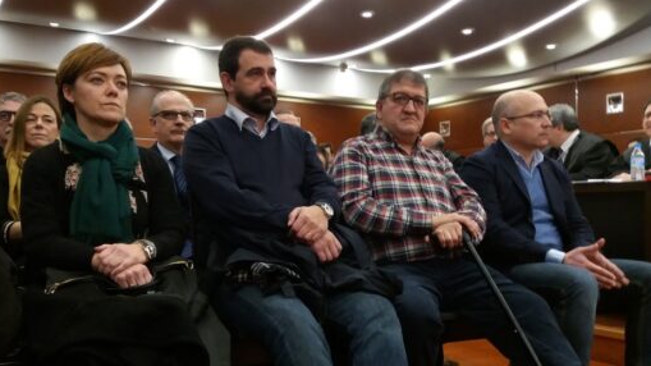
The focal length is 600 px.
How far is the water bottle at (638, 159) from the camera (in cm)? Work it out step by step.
Edges: (637, 142), (637, 181)
True size ≈ 21.9 cm
Size in pixels = 181 − 142 = 39 px
Depth = focal length × true size / size in pixels = 600 × 21.9 / 39 = 336.9 cm
